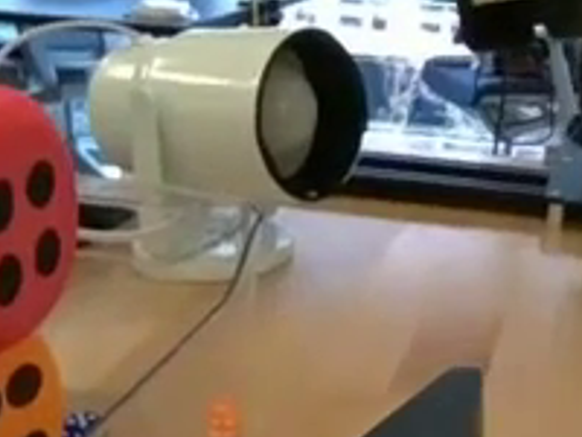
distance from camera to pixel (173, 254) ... 591mm.
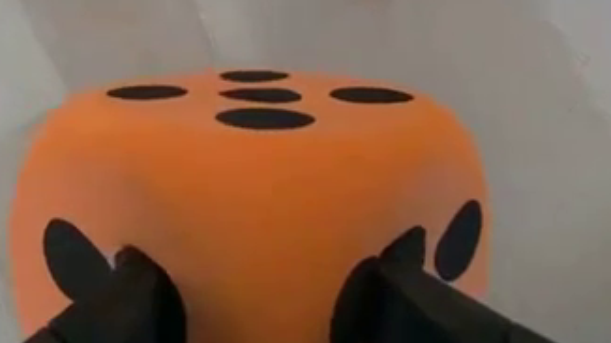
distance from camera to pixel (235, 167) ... 92mm.
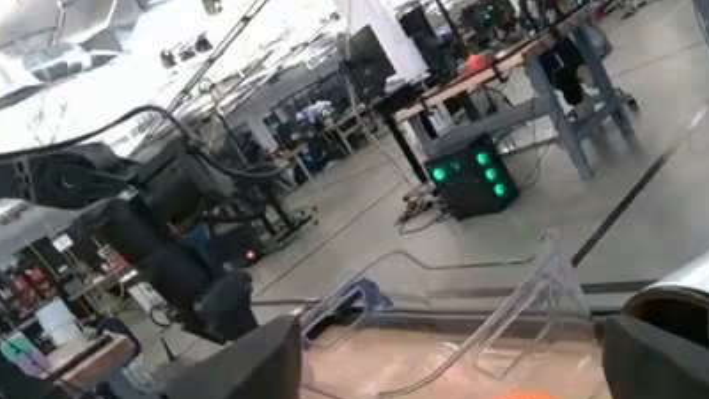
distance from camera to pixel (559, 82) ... 3533mm.
